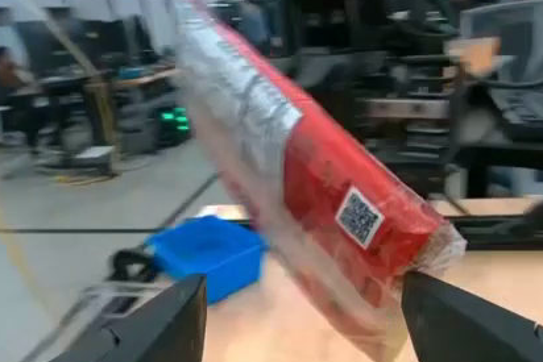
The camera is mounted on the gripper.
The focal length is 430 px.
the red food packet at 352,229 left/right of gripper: Right.
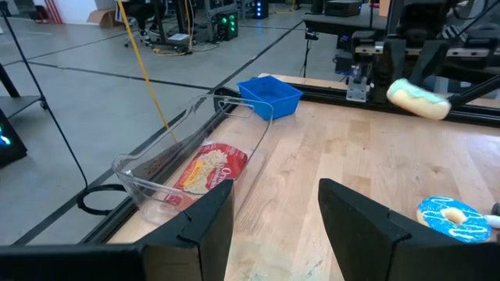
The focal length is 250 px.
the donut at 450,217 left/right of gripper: Right.
